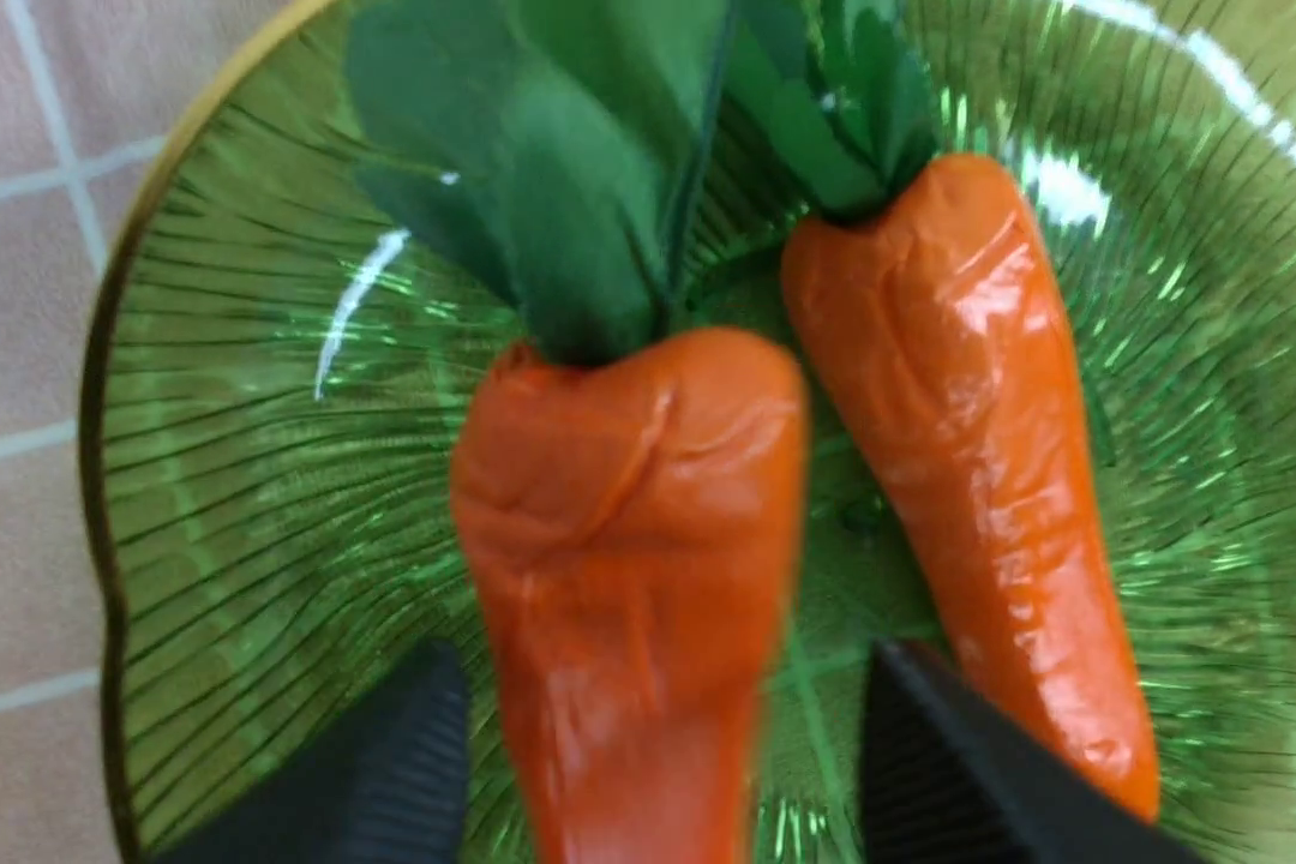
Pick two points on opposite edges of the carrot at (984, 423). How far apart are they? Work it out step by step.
Real size ≈ 12.3 cm
Edge pixels: (885, 210), (1159, 795)
Apparent size = √((1159 - 885)² + (795 - 210)²) = 646 px
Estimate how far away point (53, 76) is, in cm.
18.7
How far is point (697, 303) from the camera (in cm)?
20.4
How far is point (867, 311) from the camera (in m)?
0.185
